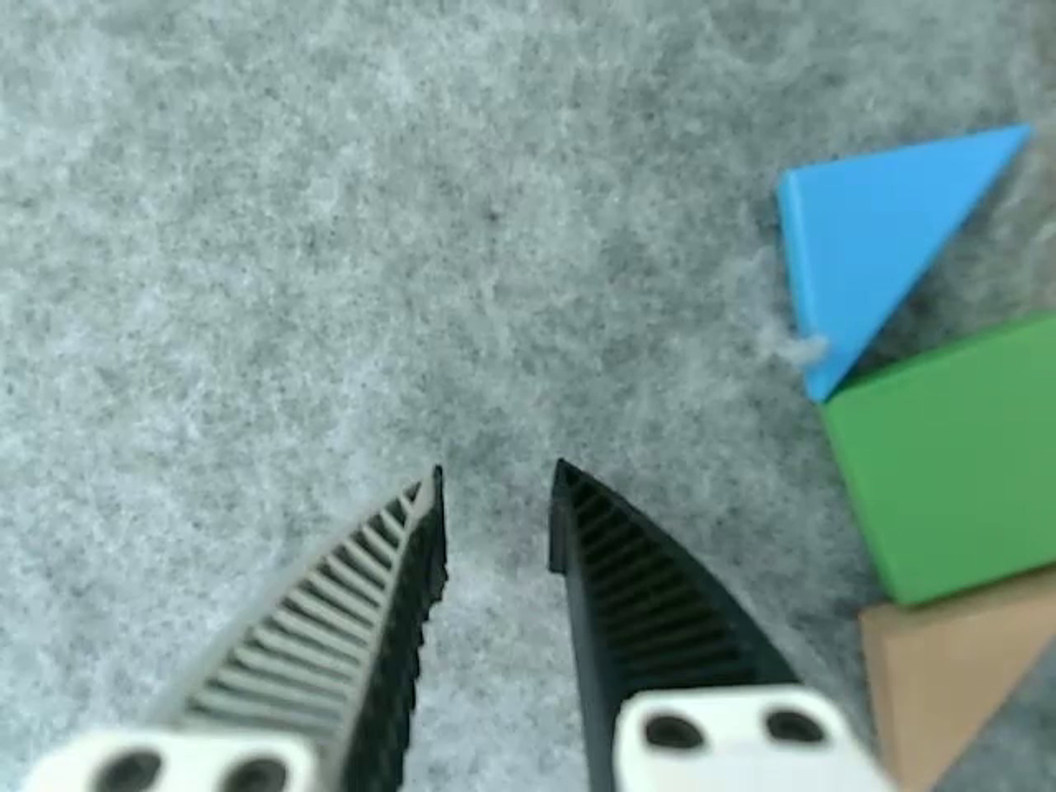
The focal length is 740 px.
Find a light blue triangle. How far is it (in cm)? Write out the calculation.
Location: (875, 240)
Edges: (798, 168), (926, 268)
Size in pixels = sqrt((926 - 798)^2 + (268 - 168)^2) = 162 px
Real size: about 2.3 cm
Distance = focal length * real size / size in pixels = 740 * 2.3 / 162 = 10.5 cm
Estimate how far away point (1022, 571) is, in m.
0.113
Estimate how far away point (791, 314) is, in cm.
11.9
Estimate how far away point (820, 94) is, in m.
0.113
